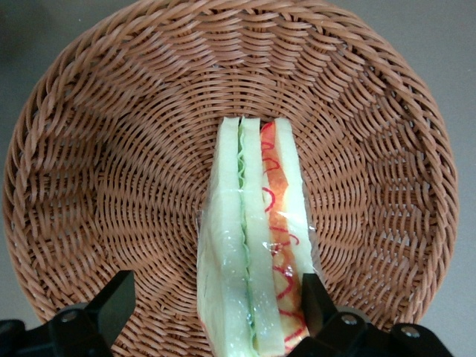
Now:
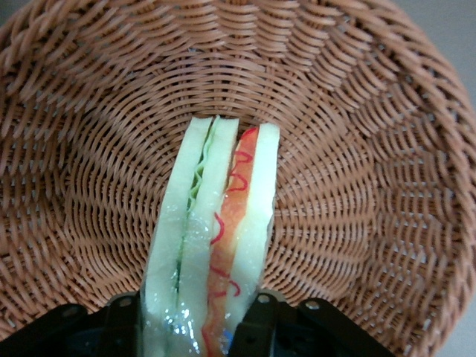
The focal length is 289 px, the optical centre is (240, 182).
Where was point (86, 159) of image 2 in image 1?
[119, 157]
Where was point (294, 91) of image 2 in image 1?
[300, 101]
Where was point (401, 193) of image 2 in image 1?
[388, 187]
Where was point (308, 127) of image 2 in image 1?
[311, 132]
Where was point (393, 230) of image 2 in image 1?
[382, 220]
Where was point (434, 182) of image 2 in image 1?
[415, 177]
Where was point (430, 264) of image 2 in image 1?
[413, 246]
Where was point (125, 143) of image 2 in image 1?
[154, 144]
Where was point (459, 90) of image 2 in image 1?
[431, 103]
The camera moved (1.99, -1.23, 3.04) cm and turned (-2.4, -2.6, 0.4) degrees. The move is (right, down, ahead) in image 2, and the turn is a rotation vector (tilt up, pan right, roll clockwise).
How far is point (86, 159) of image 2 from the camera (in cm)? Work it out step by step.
Match in image 1: (119, 157)
Lens distortion: small
Corrected for the turn = (119, 157) rotated by (2.4, 2.6, -0.4) degrees = (133, 146)
Parallax in x = 133 - 86 = 47 px
Pixels from centre = 133 - 240 = -107 px
Depth = (focal length × move right - pixels from centre × move ahead) / parallax = (289 × 1.99 - (-107) × 3.04) / 47 = (575.11 - (-325.28)) / 47 = 900.39 / 47 = 19.2 cm
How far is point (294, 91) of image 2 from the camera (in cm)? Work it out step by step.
Match in image 1: (300, 101)
Lens distortion: small
Corrected for the turn = (300, 101) rotated by (2.4, 2.6, -0.4) degrees = (314, 86)
Parallax in x = 314 - 294 = 20 px
Pixels from centre = 314 - 240 = 74 px
Depth = (focal length × move right - pixels from centre × move ahead) / parallax = (289 × 1.99 - 74 × 3.04) / 20 = (575.11 - 224.96) / 20 = 350.15 / 20 = 17.5 cm
